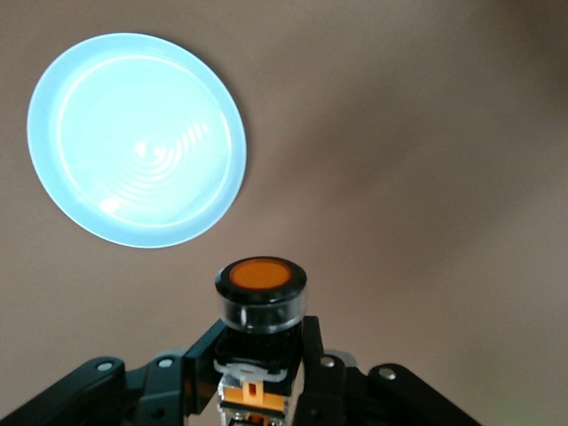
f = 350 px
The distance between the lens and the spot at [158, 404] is 9.0 cm.
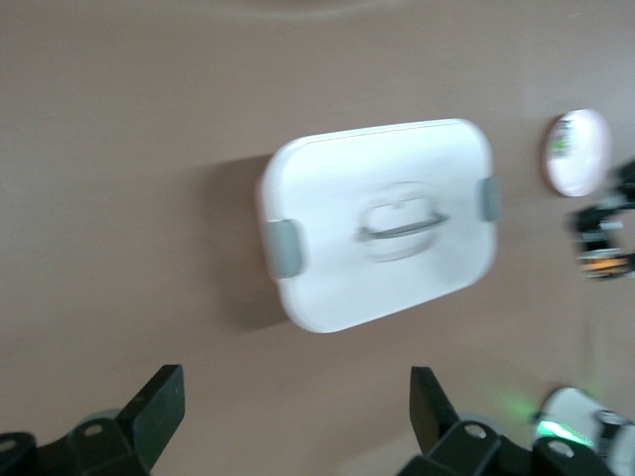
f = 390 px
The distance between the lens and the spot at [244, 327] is 58.5 cm.
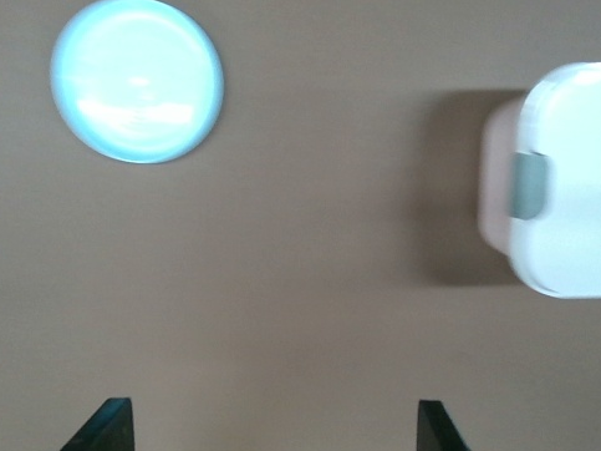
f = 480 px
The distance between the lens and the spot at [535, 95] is 47.2 cm.
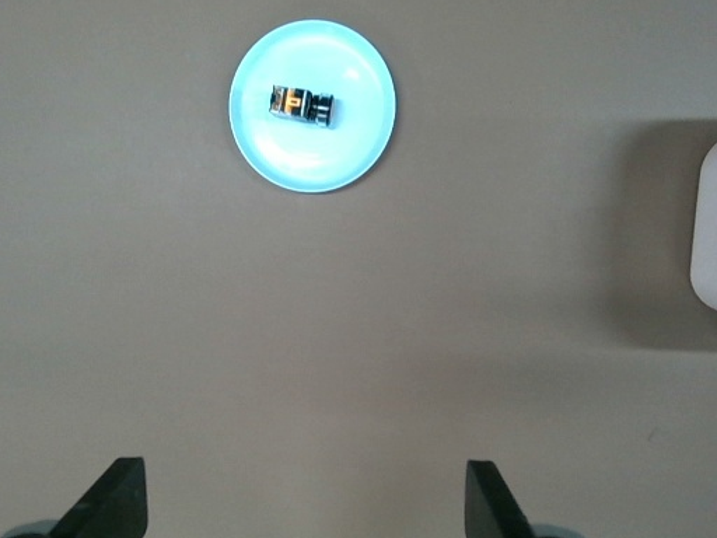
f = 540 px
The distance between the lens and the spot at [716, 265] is 55.6 cm.
